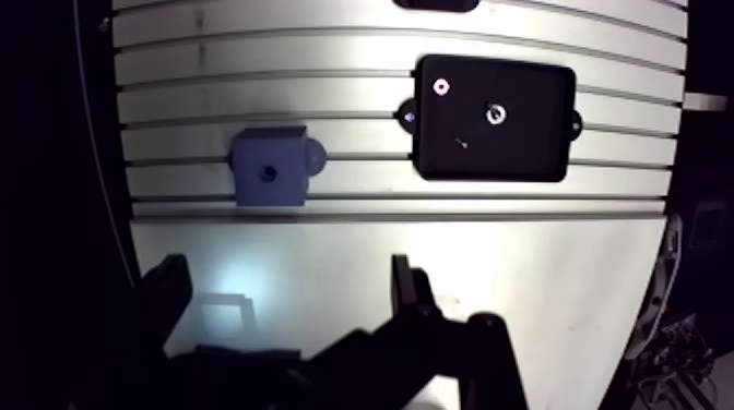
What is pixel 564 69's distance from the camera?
1.480 ft

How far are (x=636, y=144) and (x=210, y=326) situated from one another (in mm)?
672

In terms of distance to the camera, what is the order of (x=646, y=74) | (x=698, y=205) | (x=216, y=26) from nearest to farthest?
(x=216, y=26)
(x=646, y=74)
(x=698, y=205)

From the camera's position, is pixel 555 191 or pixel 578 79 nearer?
pixel 578 79

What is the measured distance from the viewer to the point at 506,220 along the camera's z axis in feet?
1.725

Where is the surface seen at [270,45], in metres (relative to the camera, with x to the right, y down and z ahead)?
(-0.106, -0.197, 0.445)

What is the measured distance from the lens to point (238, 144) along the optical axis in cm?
41.6

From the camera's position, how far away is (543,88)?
473 mm

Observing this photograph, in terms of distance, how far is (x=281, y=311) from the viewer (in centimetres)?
56.0

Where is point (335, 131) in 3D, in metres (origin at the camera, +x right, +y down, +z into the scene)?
(-0.032, -0.100, 0.486)

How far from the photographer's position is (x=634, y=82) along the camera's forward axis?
18.51 inches

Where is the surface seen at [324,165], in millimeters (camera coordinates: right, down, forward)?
(-44, -60, 490)

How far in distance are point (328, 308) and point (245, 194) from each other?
211 millimetres

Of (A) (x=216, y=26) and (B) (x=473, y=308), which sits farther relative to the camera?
(B) (x=473, y=308)

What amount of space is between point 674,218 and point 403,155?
462mm

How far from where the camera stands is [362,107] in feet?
1.564

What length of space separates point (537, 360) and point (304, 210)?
0.449m

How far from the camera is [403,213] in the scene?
0.528m

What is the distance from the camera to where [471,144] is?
1.627ft

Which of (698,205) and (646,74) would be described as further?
(698,205)

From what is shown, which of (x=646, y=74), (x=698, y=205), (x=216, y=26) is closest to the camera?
(x=216, y=26)

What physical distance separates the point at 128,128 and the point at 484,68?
45.2cm

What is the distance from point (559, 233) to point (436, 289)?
19.0 centimetres
